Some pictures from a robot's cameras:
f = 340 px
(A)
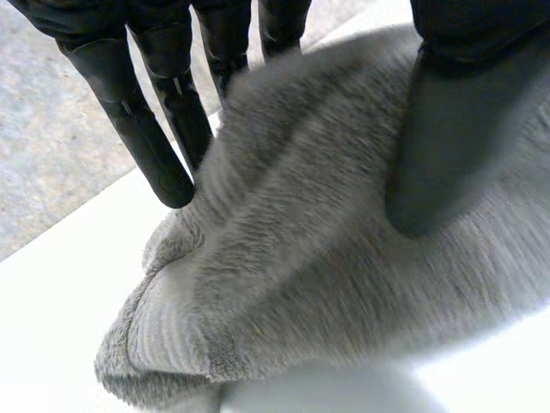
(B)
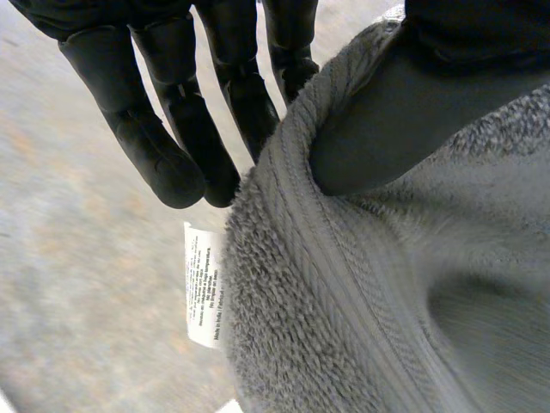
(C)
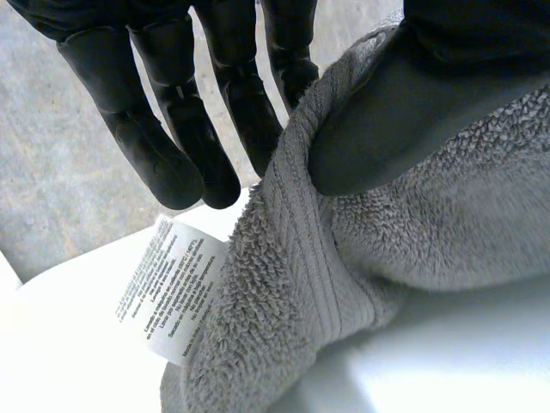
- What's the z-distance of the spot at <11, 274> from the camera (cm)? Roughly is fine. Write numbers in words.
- fifty-three centimetres
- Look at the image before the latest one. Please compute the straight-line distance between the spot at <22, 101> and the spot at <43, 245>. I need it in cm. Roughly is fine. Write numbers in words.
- twenty-five centimetres
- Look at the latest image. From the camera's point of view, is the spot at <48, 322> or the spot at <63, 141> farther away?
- the spot at <63, 141>
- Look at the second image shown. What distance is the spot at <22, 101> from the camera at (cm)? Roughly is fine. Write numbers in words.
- fifty-six centimetres
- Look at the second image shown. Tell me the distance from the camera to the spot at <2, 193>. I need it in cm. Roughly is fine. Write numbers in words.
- fifty-five centimetres
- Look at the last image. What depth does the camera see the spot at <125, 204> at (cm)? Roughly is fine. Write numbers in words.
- fifty-eight centimetres
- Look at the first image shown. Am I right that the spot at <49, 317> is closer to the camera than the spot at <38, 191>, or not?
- yep
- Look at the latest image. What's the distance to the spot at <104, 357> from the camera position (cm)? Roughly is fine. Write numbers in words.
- twenty-eight centimetres
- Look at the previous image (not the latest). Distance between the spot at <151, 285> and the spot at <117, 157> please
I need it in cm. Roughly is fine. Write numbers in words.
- twenty-four centimetres
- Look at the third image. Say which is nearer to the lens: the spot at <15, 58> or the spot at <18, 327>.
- the spot at <18, 327>
